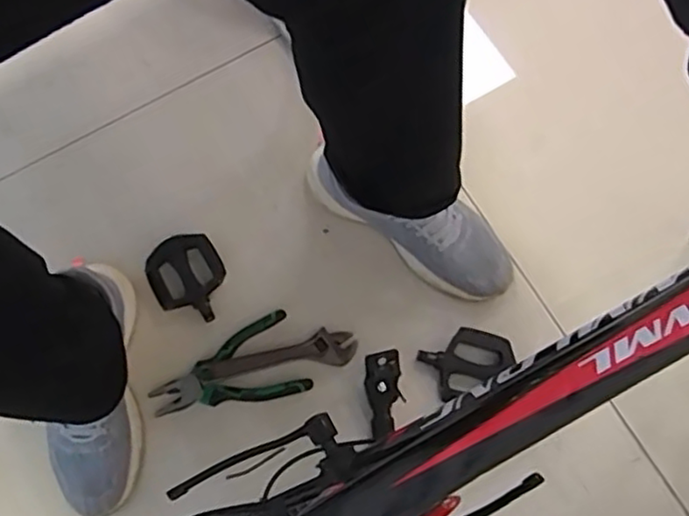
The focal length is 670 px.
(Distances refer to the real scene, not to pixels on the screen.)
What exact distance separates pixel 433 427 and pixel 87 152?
57.6cm

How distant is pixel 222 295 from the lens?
2.697 ft

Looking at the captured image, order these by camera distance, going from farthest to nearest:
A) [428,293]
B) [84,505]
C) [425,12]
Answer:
[428,293]
[84,505]
[425,12]

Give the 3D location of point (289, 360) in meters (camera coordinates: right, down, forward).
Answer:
(-0.067, 0.124, 0.800)

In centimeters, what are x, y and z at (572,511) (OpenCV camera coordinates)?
(25.6, 28.4, 76.4)

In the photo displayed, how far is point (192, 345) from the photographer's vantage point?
0.805 m

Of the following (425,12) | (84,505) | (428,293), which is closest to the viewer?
(425,12)

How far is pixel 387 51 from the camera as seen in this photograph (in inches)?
18.94

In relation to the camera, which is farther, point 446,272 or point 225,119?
point 225,119

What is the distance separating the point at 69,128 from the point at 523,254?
0.647m

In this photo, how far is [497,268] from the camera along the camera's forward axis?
2.632 ft

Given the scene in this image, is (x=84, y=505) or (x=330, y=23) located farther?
(x=84, y=505)

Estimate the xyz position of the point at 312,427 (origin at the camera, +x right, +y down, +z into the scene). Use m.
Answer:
(-0.032, 0.169, 0.663)

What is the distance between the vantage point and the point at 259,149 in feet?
2.874

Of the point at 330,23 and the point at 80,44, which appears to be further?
the point at 80,44

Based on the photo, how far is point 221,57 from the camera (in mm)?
943

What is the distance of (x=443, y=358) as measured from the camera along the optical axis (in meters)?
0.801

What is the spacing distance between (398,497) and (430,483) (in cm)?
2.1

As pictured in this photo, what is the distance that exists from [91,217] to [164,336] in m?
0.185

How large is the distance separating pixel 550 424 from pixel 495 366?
39.8 centimetres

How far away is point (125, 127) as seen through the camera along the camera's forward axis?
0.872 m

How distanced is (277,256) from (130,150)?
243mm

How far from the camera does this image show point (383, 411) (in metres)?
0.780
